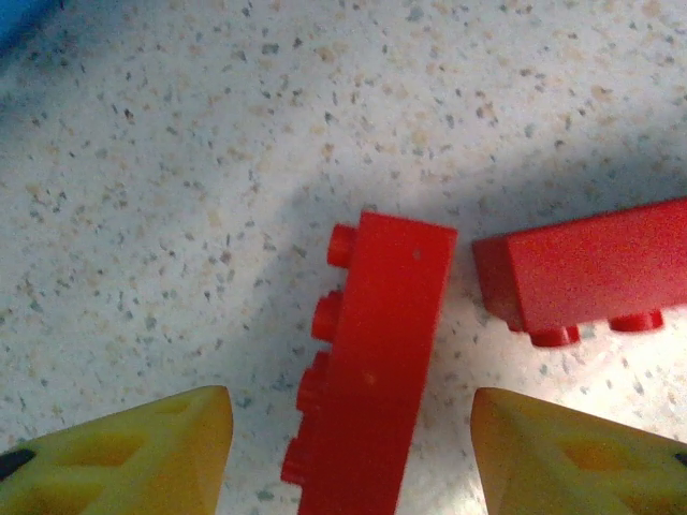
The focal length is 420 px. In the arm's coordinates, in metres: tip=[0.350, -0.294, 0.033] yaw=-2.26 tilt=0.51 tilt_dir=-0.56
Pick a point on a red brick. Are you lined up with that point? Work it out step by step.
Red brick: pixel (376, 365)
Where the gripper would land: (349, 410)
Error right in the image ≈ 0.006 m
Error up in the image ≈ 0.013 m
Image right, in the arm's axes = (cos(yaw), sin(yaw)) = (cos(-2.26), sin(-2.26)) = (-0.636, -0.772)
Image up, in the arm's axes = (-sin(yaw), cos(yaw)) = (0.772, -0.636)
Move = error right × image right + error up × image up = 0.006 × (-0.636, -0.772) + 0.013 × (0.772, -0.636) = (0.006, -0.013) m
New position = tip + move = (0.350, -0.294) + (0.006, -0.013) = (0.356, -0.307) m
Length of the move = √(0.006² + (-0.013)²) = 0.014 m
Lined up (within 0.02 m)? 0.014 < 0.02, so yes
